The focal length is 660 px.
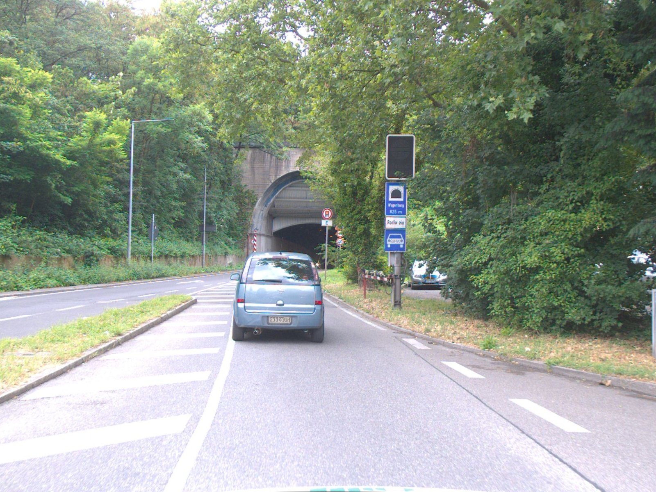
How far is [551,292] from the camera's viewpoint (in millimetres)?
12632

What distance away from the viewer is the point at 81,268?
30054 millimetres

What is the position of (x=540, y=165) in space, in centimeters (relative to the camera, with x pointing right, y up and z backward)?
(441, 160, -1374)

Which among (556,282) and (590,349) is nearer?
(590,349)

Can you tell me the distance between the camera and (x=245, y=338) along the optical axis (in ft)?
37.6

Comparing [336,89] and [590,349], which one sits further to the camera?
[336,89]

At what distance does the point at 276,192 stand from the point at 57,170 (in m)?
46.9

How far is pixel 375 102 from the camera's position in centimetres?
1757

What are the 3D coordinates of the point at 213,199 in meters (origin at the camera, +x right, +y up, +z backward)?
(-10.12, 3.89, -58.66)

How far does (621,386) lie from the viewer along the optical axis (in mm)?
8988

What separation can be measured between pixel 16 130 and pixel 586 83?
2160 cm

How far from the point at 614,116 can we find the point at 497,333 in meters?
4.48

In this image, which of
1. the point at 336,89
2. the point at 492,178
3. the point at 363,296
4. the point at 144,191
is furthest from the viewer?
the point at 144,191

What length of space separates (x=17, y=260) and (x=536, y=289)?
20.4 meters

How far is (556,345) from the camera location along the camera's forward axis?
36.5 ft

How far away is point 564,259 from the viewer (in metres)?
12.3

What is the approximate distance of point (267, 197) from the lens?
74799 mm

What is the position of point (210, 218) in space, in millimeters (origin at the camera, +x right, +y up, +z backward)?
(-11154, 2517, -62864)

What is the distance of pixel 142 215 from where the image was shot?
44.7 metres

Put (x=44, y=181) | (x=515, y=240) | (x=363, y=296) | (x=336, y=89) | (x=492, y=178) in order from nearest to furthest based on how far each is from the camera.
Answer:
(x=515, y=240) → (x=492, y=178) → (x=336, y=89) → (x=363, y=296) → (x=44, y=181)

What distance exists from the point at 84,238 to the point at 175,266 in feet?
31.9

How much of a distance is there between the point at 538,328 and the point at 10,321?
1110 centimetres

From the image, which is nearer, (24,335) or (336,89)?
(24,335)
